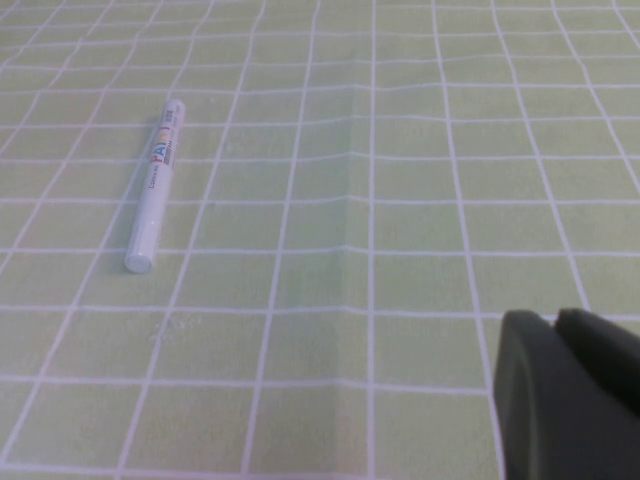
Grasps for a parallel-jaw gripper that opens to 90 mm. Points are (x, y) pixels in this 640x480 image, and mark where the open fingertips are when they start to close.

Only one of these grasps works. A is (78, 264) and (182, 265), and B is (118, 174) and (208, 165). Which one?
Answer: B

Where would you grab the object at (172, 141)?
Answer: [[134, 174], [191, 170]]

